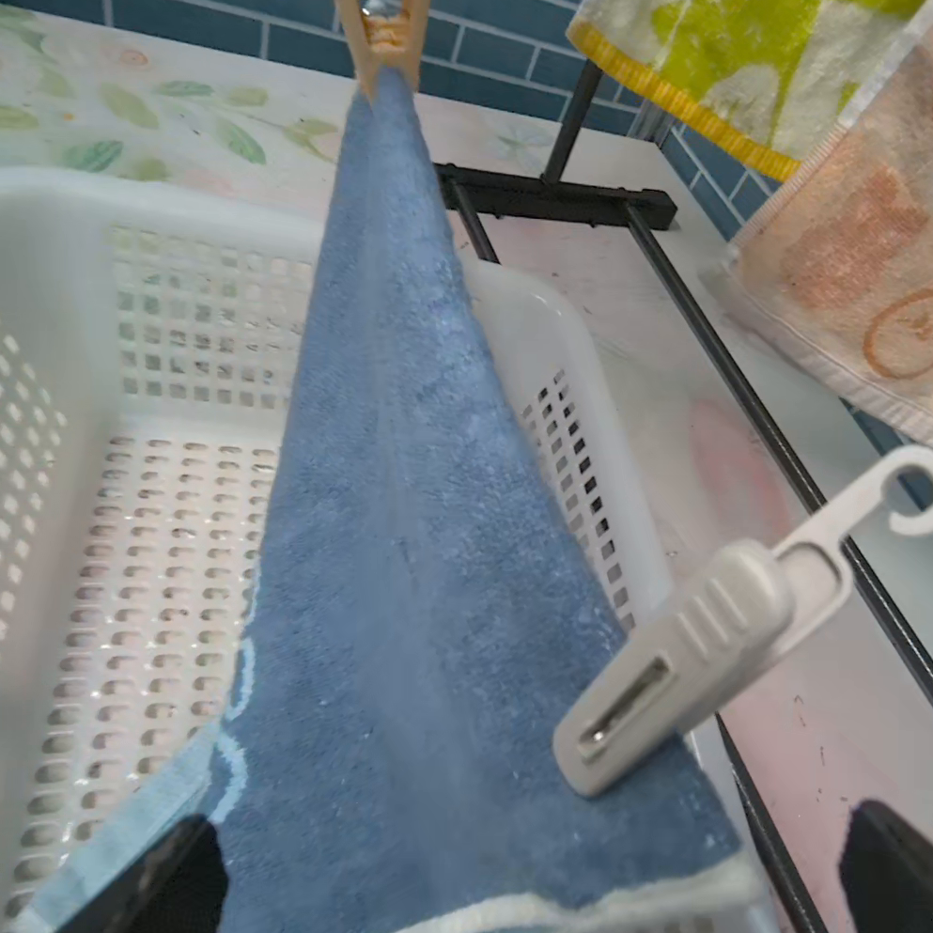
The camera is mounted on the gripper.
The off-center distance of the wooden clothespin @ [385, 38] from the gripper centerline is 4.3 cm left.
From the hand camera's perspective, the wooden clothespin @ [385, 38] is offset from the gripper centerline by 11.3 cm up.
Ignoring sideways offset, the wooden clothespin @ [385, 38] is ahead of the fingertips along the gripper's pointing direction by 17.1 cm.
